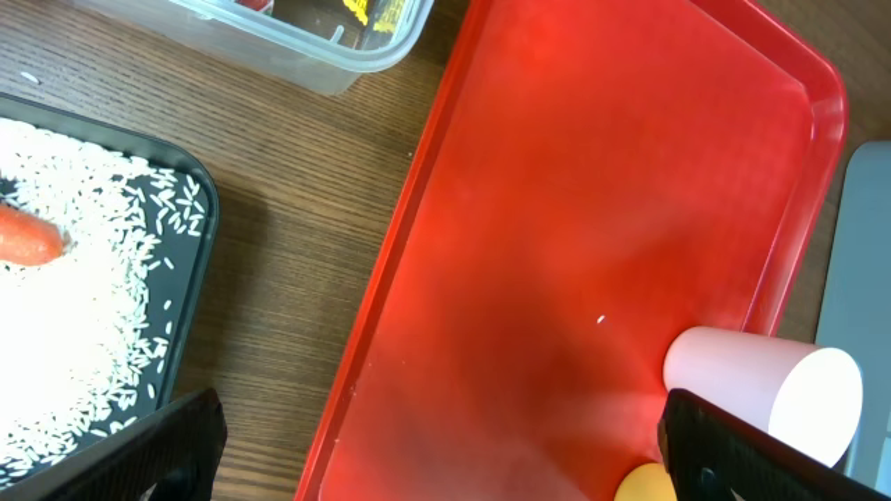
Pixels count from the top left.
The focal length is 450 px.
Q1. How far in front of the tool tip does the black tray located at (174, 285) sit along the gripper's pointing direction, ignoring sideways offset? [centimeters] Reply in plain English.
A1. The gripper's remaining advance to be level with the black tray located at (174, 285) is 11 centimeters.

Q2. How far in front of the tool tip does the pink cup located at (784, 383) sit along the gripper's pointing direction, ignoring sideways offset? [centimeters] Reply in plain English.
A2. The gripper's remaining advance to be level with the pink cup located at (784, 383) is 11 centimeters.

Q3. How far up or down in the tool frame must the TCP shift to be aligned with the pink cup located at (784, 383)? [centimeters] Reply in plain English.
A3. The up/down offset of the pink cup located at (784, 383) from the tool axis, in gripper coordinates, is 9 centimeters down.

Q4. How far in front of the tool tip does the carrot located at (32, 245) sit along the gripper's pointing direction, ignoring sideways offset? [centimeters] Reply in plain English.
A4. The gripper's remaining advance to be level with the carrot located at (32, 245) is 9 centimeters.

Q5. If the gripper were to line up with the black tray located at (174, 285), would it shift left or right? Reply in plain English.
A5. For alignment with the black tray located at (174, 285), the direction of travel is left.

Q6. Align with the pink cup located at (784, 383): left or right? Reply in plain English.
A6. The pink cup located at (784, 383) lies to the gripper's right.

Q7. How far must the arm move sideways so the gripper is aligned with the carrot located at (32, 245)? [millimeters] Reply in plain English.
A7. The side offset from the fingertips to the carrot located at (32, 245) works out to 163 millimeters left.

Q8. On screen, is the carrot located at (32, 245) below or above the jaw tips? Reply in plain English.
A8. In the picture, the carrot located at (32, 245) is above the jaw tips.

